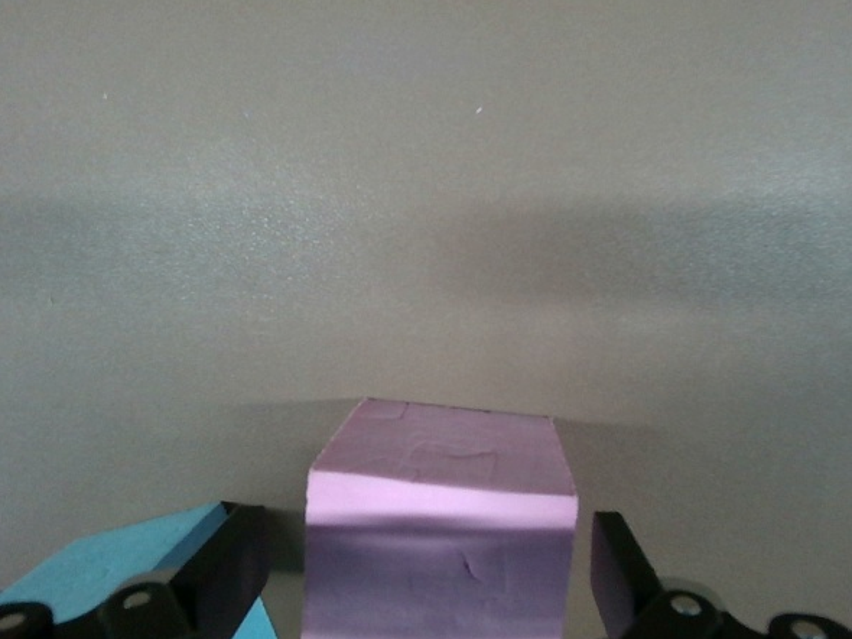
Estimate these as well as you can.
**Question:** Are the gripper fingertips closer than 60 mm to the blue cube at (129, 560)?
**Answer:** No.

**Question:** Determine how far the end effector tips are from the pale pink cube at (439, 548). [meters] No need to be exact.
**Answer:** Around 0.03 m, I'd say.

